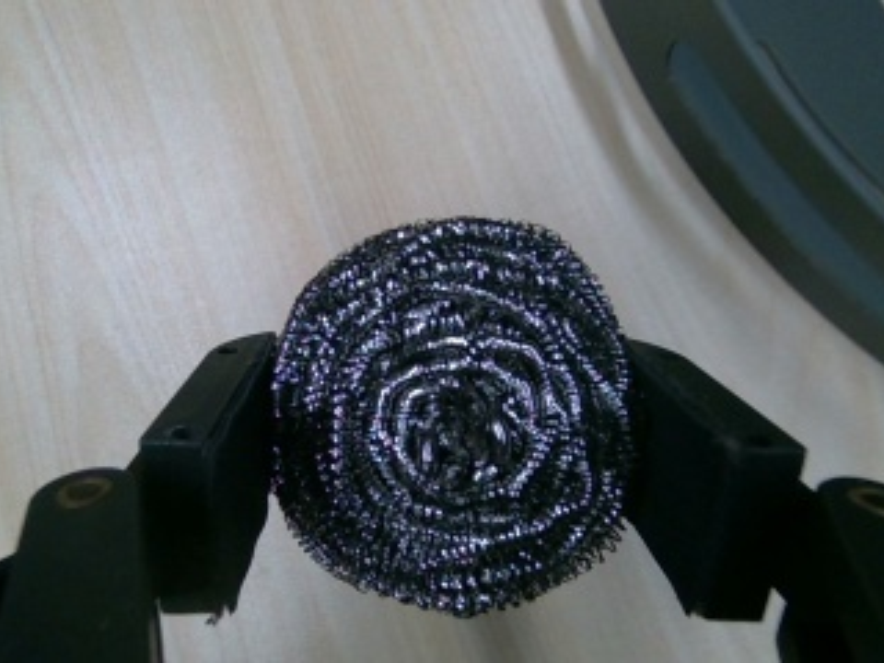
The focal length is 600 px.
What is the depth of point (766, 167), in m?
0.138
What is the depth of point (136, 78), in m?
0.169
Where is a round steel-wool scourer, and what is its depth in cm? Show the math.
Pixel: (451, 379)
Edge pixels: (277, 417), (628, 417)
Apparent size = 628 - 277 = 351 px
Physical size ~ 4.4 cm
Distance from the camera = focal length * physical size / apparent size = 600 * 4.4 / 351 = 7.5 cm
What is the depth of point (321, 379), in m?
0.075
